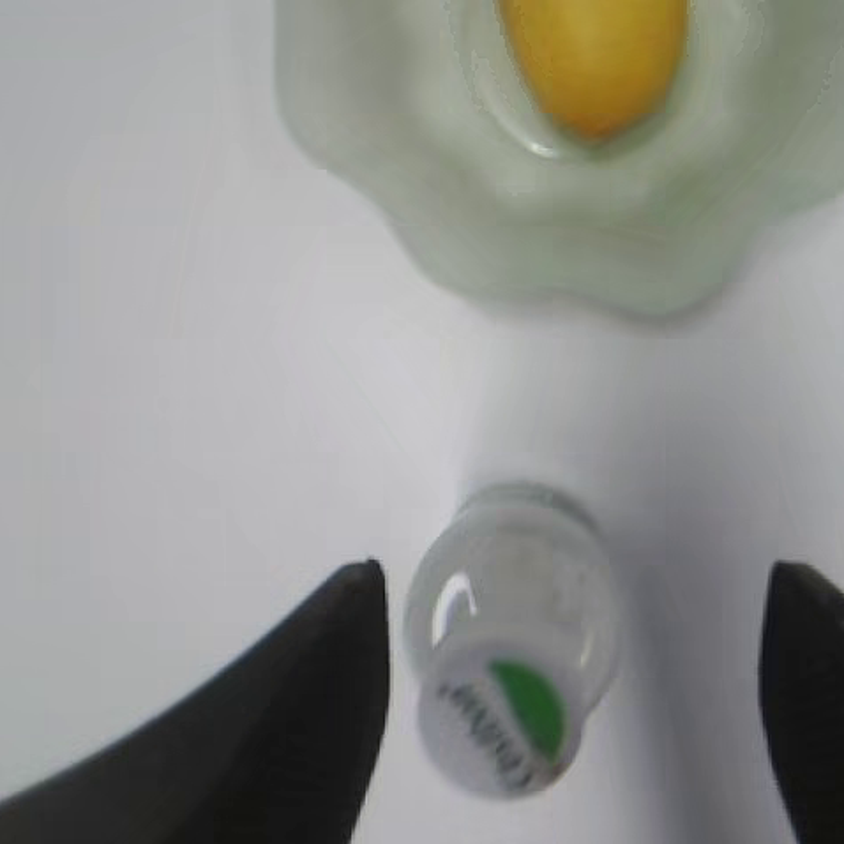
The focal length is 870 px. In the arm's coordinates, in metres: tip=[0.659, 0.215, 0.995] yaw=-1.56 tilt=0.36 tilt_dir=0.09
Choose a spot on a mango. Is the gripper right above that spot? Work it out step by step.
Mango: at (592, 60)
Going straight down, the gripper lands at: (576, 512)
Gap right in the picture ≈ 0.003 m
Gap up in the picture ≈ 0.141 m
Picture right, in the arm's axes = (cos(yaw), sin(yaw)) = (cos(-1.56), sin(-1.56)) = (0.011, -1.000)
Picture up, in the arm's axes = (-sin(yaw), cos(yaw)) = (1.000, 0.011)
Move = gap right * picture right + gap up * picture up = 0.003 * (0.011, -1.000) + 0.141 * (1.000, 0.011) = (0.141, -0.001) m
Target = tip + move = (0.659, 0.215) + (0.141, -0.001) = (0.800, 0.214) m
Distance to move = sqrt(0.141^2 + (-0.001)^2) = 0.141 m
Lined up (within 0.02 m)? 0.141 >= 0.02, so no
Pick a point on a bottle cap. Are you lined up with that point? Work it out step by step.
Bottle cap: at (502, 724)
Going straight down, the gripper lands at: (576, 512)
Gap right in the picture ≈ -0.013 m
Gap up in the picture ≈ -0.027 m
Picture right, in the arm's axes = (cos(yaw), sin(yaw)) = (cos(-1.56), sin(-1.56)) = (0.011, -1.000)
Picture up, in the arm's axes = (-sin(yaw), cos(yaw)) = (1.000, 0.011)
Move = gap right * picture right + gap up * picture up = -0.013 * (0.011, -1.000) + (-0.027) * (1.000, 0.011) = (-0.027, 0.013) m
Target = tip + move = (0.659, 0.215) + (-0.027, 0.013) = (0.632, 0.228) m
Distance to move = sqrt((-0.027)^2 + 0.013^2) = 0.030 m
Lined up (within 0.02 m)? 0.030 >= 0.02, so no
